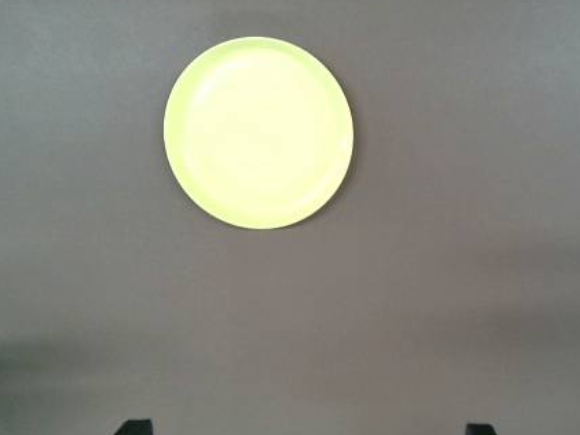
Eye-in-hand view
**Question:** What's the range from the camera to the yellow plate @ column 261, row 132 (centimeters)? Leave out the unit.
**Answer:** 53.1

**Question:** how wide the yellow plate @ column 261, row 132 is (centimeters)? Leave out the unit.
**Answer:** 18.9

